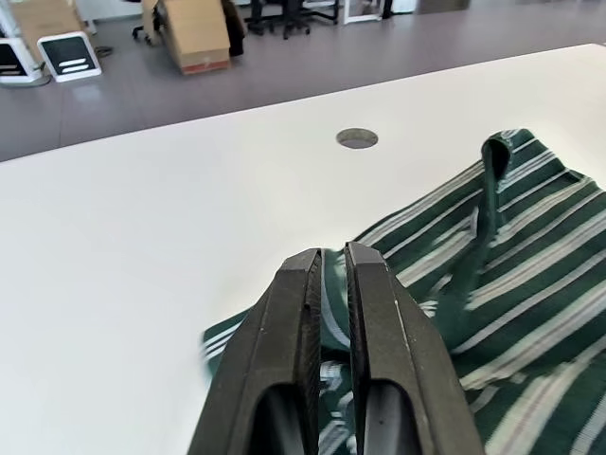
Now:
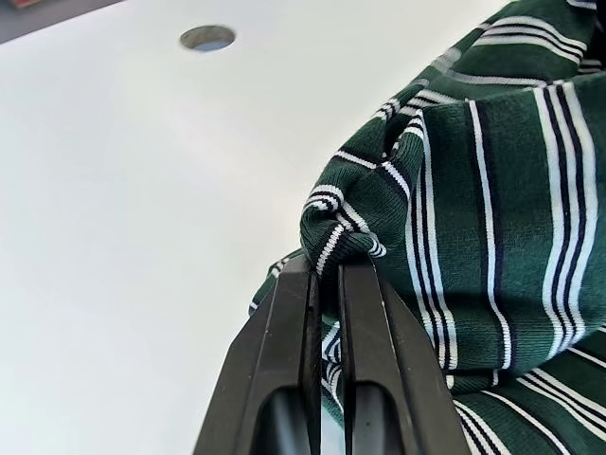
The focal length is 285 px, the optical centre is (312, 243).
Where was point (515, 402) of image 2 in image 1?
out of view
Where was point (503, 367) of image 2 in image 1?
out of view
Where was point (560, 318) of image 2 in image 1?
out of view
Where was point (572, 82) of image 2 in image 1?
out of view
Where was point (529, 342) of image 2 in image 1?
out of view
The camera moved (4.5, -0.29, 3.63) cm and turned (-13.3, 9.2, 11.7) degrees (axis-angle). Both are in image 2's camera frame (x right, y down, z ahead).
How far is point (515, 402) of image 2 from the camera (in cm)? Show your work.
Same point in image 1: out of view, so can't triangulate
Estimated depth ≈ 10.2 cm
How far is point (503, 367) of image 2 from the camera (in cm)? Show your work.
Same point in image 1: out of view, so can't triangulate
Estimated depth ≈ 10.2 cm
